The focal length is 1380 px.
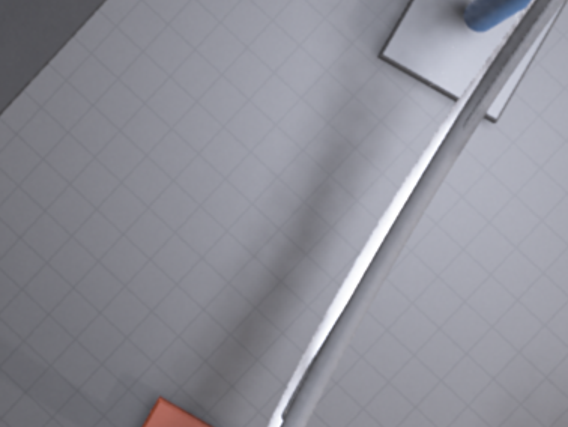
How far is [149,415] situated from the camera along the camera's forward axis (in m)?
0.959

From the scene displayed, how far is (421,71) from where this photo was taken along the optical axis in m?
0.965

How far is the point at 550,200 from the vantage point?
0.986 meters

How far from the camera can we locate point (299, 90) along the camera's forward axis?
0.976m

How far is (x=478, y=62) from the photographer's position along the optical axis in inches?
38.09

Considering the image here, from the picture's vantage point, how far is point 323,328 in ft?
2.691

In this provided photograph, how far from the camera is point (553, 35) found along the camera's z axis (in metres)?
0.985

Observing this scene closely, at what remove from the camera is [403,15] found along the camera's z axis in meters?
0.965

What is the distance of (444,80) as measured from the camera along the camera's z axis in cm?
96.6
